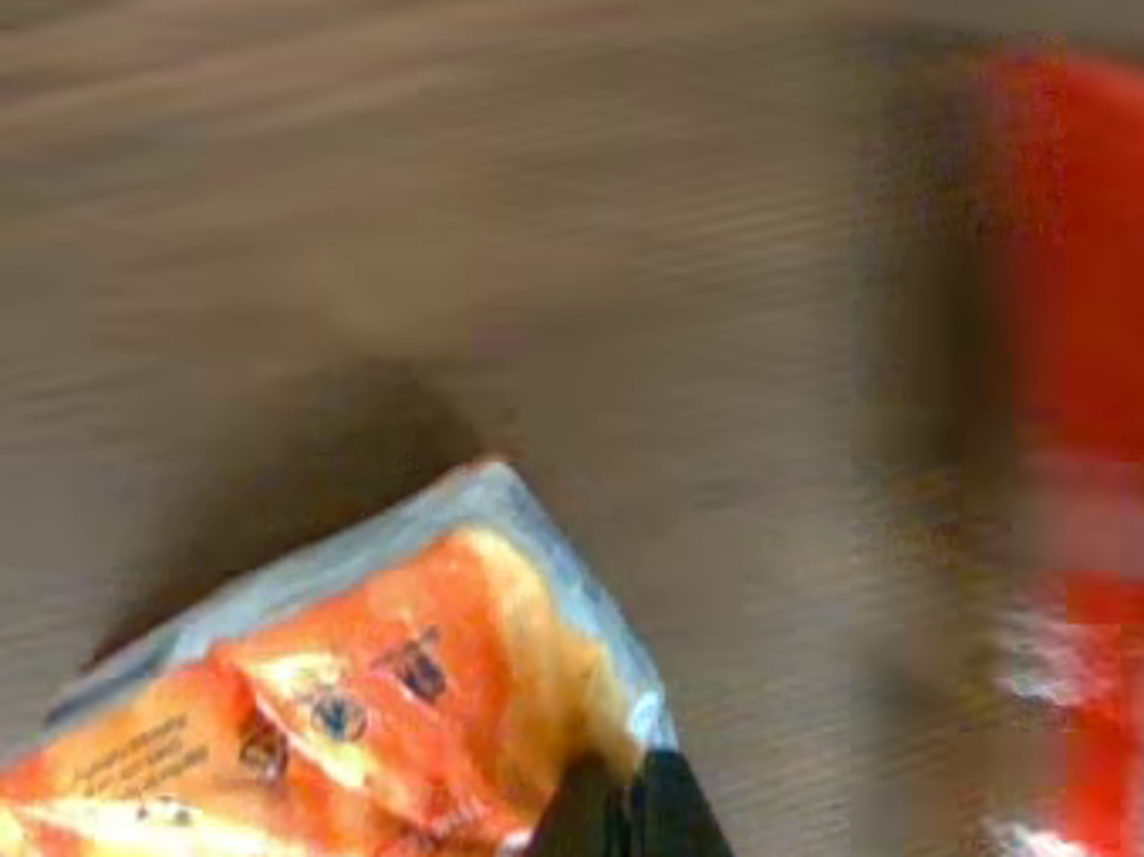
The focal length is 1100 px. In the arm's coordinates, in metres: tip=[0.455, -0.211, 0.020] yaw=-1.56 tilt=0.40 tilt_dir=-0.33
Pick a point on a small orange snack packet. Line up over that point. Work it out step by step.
Small orange snack packet: at (318, 777)
Where the gripper would land: (593, 705)
Offset right in the image ~ -0.027 m
Offset up in the image ~ 0.001 m
Image right, in the arm's axes = (cos(yaw), sin(yaw)) = (cos(-1.56), sin(-1.56)) = (0.011, -1.000)
Image up, in the arm's axes = (-sin(yaw), cos(yaw)) = (1.000, 0.011)
Move = offset right * image right + offset up * image up = -0.027 * (0.011, -1.000) + 0.001 * (1.000, 0.011) = (0.001, 0.027) m
Goal = tip + move = (0.455, -0.211) + (0.001, 0.027) = (0.456, -0.184) m
Distance to move = sqrt(0.001**2 + 0.027**2) = 0.027 m
Already lined up (within 0.02 m)? 0.027 >= 0.02, so no
